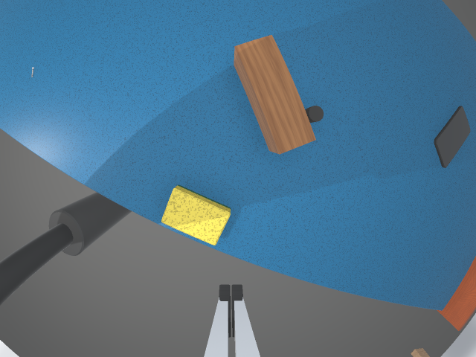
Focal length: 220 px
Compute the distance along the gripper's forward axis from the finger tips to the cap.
17.0 cm along the approach axis.
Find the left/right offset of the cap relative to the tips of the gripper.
That's 11.5 cm to the right.
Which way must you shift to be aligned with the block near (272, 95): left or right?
Right, no doubt.
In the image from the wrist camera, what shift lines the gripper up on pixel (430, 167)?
Move the gripper 39.2 cm to the right and 6.0 cm up.
